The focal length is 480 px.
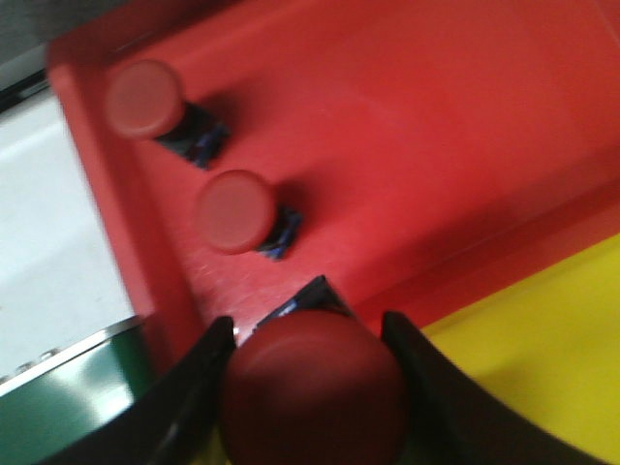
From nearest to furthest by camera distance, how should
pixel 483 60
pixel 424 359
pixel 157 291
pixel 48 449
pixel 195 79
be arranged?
1. pixel 424 359
2. pixel 48 449
3. pixel 157 291
4. pixel 483 60
5. pixel 195 79

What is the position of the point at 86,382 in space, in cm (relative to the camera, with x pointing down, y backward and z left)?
(7.3, -21.7, 10.0)

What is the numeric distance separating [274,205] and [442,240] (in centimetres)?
11.0

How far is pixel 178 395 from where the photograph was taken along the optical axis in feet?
0.26

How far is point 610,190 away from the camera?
0.25m

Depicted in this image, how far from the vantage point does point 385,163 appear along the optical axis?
28.2 cm

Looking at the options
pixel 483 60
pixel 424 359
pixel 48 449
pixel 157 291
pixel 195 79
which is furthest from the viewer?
pixel 195 79

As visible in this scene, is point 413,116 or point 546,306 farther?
point 413,116

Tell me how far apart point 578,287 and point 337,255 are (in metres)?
0.13

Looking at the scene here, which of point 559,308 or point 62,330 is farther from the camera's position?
point 62,330

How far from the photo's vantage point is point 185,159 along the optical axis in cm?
27.2

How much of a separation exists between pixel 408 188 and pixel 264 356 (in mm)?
204

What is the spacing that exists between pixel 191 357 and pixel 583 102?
0.27 metres

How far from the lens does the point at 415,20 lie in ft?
0.96

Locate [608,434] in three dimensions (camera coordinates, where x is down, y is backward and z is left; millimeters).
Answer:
(111, -250, -157)

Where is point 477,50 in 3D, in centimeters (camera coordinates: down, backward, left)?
(-10.1, -28.4, -10.1)

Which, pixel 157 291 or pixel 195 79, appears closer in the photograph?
pixel 157 291

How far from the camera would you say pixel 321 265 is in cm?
27.9

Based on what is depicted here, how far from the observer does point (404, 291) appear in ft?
0.85

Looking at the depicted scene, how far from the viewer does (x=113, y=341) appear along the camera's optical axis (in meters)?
0.22

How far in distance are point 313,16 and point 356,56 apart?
0.04 m

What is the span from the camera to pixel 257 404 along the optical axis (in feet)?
0.29

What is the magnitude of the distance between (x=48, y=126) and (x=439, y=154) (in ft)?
0.83
